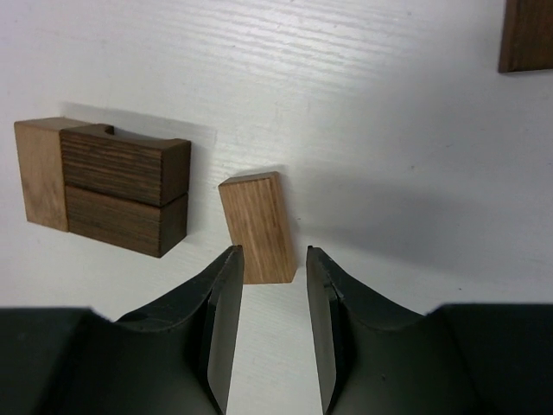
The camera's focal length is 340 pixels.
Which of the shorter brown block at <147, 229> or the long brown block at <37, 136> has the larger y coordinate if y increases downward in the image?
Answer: The shorter brown block.
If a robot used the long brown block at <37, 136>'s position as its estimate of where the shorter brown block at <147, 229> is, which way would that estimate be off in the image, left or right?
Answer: Left.
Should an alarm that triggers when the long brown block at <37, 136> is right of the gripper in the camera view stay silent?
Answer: Yes.
